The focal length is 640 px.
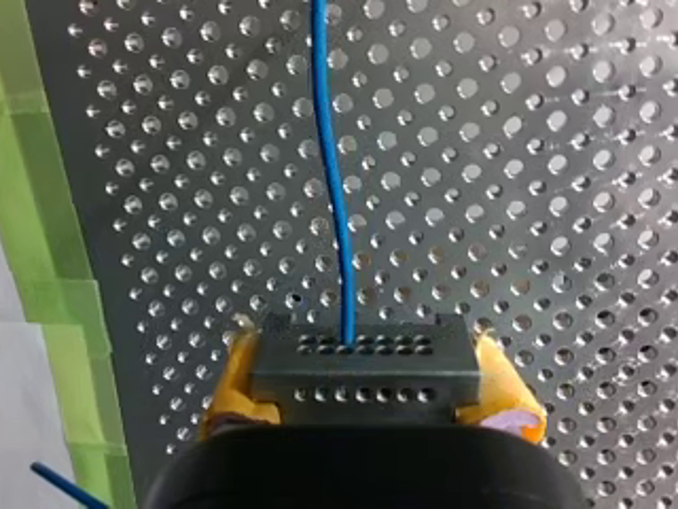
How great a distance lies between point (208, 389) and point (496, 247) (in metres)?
0.183

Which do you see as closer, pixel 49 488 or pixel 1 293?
pixel 1 293

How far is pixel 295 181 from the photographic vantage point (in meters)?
0.327

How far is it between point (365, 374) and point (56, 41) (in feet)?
0.955

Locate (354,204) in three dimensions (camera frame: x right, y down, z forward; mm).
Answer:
(8, -25, 325)

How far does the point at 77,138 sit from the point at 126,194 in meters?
0.037

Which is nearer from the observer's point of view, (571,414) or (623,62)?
(623,62)

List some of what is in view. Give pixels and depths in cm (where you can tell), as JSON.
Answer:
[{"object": "grey connector", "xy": [365, 357], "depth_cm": 11.7}, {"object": "blue cable", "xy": [335, 179]}]

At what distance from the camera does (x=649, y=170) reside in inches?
11.67

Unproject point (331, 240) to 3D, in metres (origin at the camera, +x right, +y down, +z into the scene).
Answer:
(-0.004, -0.007, 0.333)

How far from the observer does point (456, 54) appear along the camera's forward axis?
11.68 inches

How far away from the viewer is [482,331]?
1.095ft

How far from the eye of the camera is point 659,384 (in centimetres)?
32.4

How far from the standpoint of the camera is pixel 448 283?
328 millimetres

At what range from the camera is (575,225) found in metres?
0.311

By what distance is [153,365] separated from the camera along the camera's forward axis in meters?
0.373

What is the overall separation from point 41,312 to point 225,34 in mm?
194

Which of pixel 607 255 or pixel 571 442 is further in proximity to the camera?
pixel 571 442
